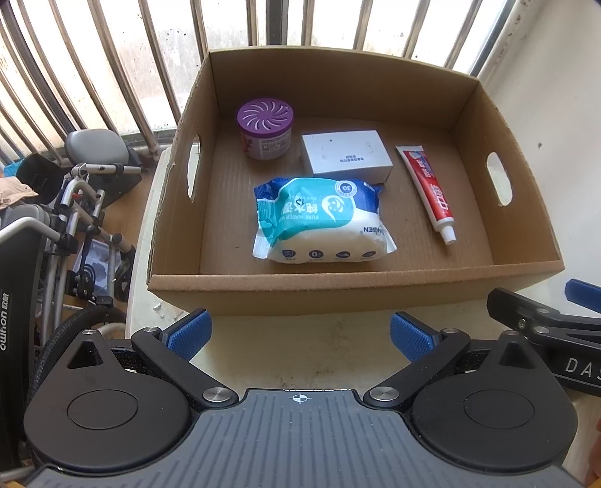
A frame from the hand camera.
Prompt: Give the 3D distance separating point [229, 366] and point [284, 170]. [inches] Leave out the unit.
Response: 9.0

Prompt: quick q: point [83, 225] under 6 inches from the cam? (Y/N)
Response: N

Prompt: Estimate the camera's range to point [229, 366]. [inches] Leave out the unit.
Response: 10.5

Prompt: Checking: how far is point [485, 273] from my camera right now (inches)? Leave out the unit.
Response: 6.9

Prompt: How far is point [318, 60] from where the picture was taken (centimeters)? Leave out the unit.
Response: 27.4

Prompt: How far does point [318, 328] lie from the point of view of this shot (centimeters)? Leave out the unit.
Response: 29.0

